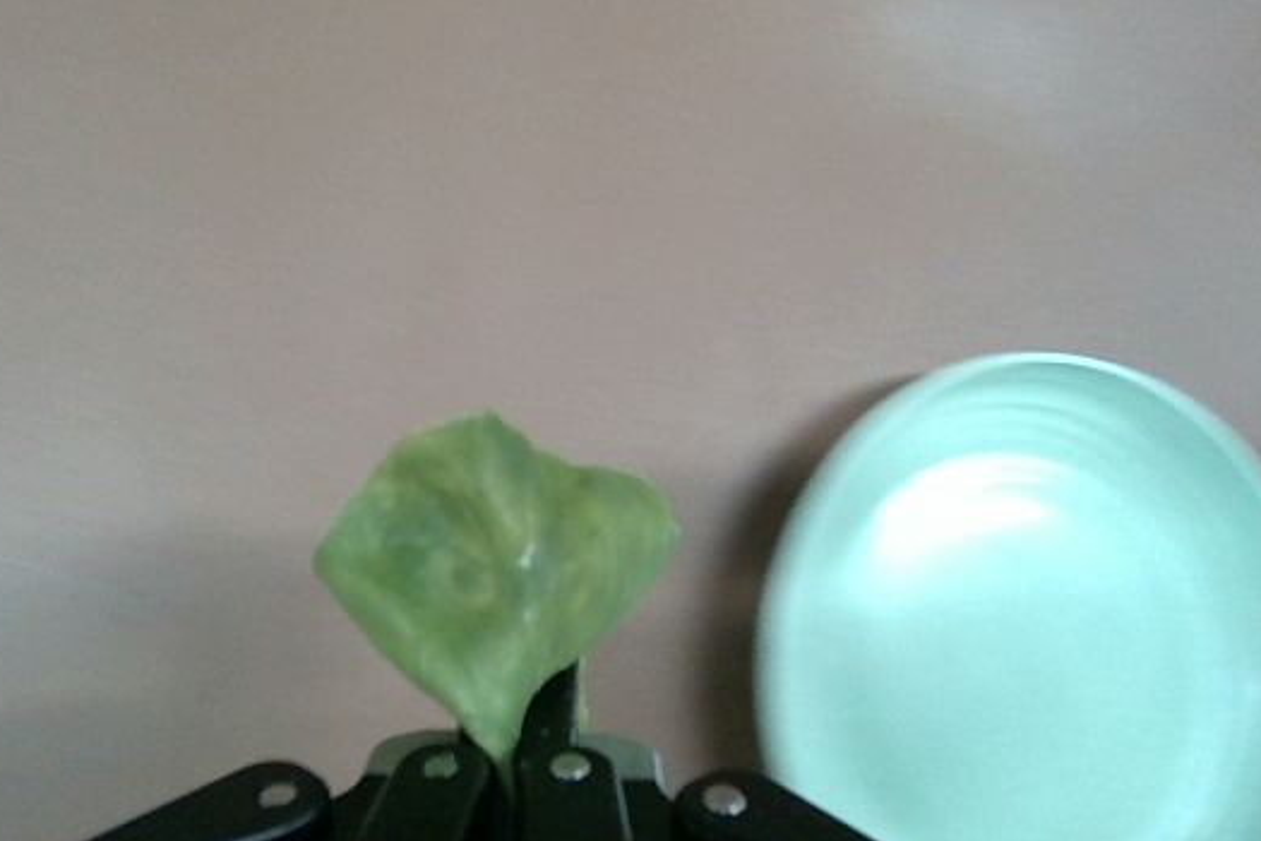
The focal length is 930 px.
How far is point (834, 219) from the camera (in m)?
0.318
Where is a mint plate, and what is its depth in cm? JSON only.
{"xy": [1048, 637], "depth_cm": 30.2}
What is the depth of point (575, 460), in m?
0.288
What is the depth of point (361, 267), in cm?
28.4
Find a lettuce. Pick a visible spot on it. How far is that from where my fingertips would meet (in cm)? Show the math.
Where the fingertips would meet: pixel (527, 725), depth ≈ 16.4 cm
Lettuce: pixel (495, 565), depth ≈ 13.8 cm
Ahead = object depth − fingertip depth = 13.8 − 16.4 = -2.6 cm
Right of the fingertips ≈ -0.3 cm
Down from the fingertips ≈ -3.4 cm
Total distance = √(ahead² + right² + down²) = √((-2.6)² + (-0.3)² + (-3.4)²) = 4.3 cm
